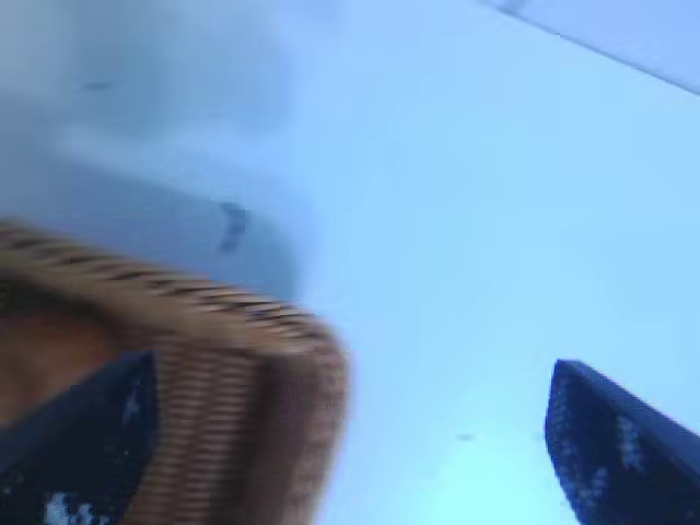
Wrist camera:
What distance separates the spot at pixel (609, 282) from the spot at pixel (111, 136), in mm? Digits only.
296
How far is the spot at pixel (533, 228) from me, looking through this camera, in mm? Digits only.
333
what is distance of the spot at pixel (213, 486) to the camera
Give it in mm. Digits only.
322
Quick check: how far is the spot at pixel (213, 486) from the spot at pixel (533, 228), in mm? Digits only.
236
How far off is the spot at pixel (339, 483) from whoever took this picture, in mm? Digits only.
326
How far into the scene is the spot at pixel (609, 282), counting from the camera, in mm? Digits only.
336
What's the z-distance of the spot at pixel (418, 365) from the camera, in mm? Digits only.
328
